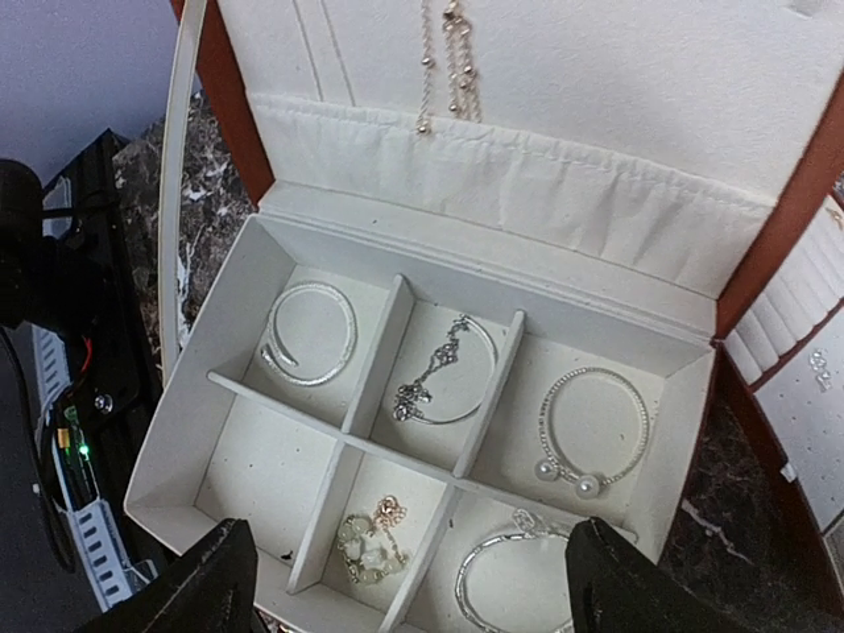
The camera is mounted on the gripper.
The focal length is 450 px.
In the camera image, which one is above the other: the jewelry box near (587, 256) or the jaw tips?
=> the jewelry box near (587, 256)
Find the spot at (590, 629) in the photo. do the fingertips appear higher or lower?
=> higher
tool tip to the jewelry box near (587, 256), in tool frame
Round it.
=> right 3 inches / up 1 inch / forward 4 inches
